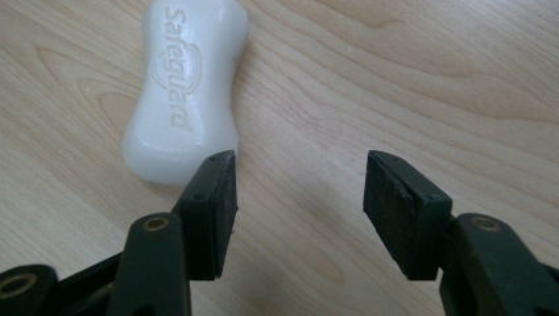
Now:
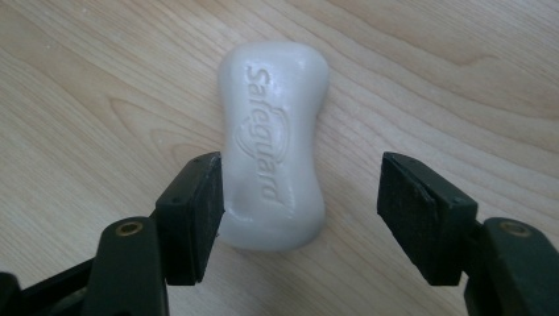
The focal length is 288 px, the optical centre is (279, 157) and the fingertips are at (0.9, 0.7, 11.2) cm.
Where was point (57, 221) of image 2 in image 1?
out of view
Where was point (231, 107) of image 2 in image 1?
[149, 44]
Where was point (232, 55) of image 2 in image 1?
[153, 0]
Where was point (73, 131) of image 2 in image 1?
out of view
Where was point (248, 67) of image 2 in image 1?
[166, 8]
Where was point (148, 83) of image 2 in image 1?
[78, 34]
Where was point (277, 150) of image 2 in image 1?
[188, 82]
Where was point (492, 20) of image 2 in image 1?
out of view
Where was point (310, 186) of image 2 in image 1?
[222, 117]
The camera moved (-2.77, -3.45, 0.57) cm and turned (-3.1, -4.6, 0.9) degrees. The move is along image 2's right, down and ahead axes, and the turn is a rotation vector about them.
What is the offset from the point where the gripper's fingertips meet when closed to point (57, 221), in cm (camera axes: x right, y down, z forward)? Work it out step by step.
Same point in image 1: out of view, so can't triangulate
Depth by eye ≈ 15.3 cm
Right of the camera = (x - centre x) * depth / focal length = (57 - 279) * 15.3 / 288 = -11.8 cm
Down from the camera = (y - centre y) * depth / focal length = (221 - 157) * 15.3 / 288 = 3.4 cm
Offset = (right, down, depth) - fingertips = (-11.8, 3.4, 15.3) - (0.9, 0.7, 11.2) = (-12.7, 2.7, 4.1) cm
Would closing now pinch that exact spot? no
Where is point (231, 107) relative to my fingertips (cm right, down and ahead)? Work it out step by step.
Same point in image 1: (149, 44)
Lens distortion: small
Corrected for the turn = (149, 44) rotated by (3.1, 4.6, -0.9) degrees = (172, 32)
Disparity in y = 32 - 107 = -75 px
Pixels from centre = 32 - 157 = -125 px
Depth = (focal length * move down - pixels from centre * move ahead) / disparity = (288 * (-3.45) - (-125) * 0.57) / (-75) = (-993.6 - (-71.25)) / (-75) = -922.35 / (-75) = 12.3 cm
Right of the camera = (x - centre x) * depth / focal length = (231 - 279) * 12.3 / 288 = -2.1 cm
Down from the camera = (y - centre y) * depth / focal length = (107 - 157) * 12.3 / 288 = -2.1 cm
Offset = (right, down, depth) - fingertips = (-2.1, -2.1, 12.3) - (0.9, 0.7, 11.2) = (-3.0, -2.8, 1.1) cm
Would closing now pinch that exact spot? no
